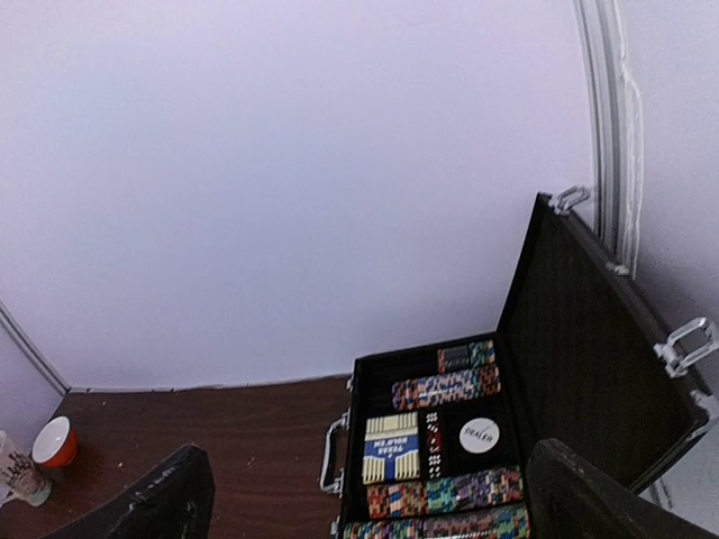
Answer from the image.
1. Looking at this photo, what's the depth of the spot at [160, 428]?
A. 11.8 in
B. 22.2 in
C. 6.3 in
B. 22.2 in
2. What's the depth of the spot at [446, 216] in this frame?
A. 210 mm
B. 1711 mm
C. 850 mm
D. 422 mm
D. 422 mm
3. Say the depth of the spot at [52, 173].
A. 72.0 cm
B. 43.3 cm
B. 43.3 cm
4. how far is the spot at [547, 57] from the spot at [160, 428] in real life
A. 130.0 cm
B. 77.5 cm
B. 77.5 cm
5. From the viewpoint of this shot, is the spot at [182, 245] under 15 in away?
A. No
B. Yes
A. No
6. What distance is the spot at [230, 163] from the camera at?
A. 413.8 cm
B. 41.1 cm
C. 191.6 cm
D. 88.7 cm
B. 41.1 cm
